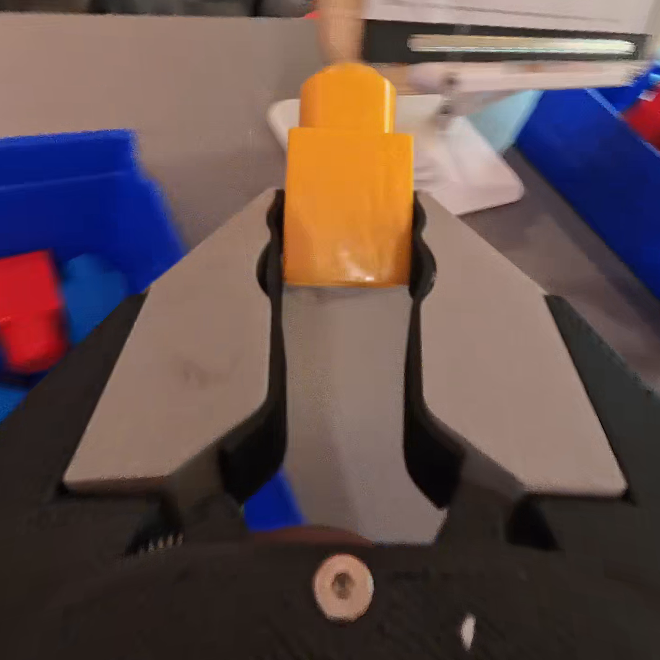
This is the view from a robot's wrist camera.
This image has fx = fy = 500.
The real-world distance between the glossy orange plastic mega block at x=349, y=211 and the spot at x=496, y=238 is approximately 0.359 metres.
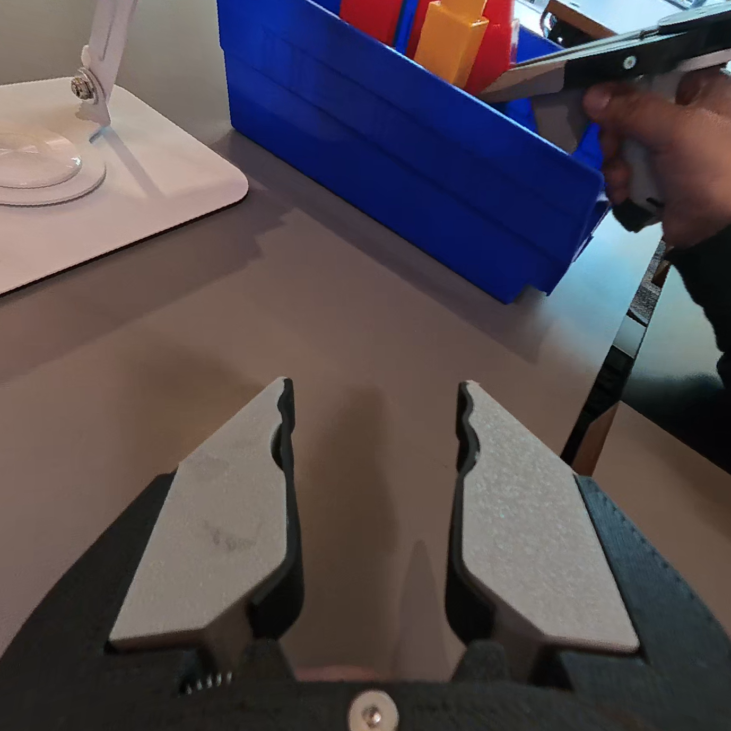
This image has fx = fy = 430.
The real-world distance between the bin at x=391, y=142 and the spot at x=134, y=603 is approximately 0.299 metres.
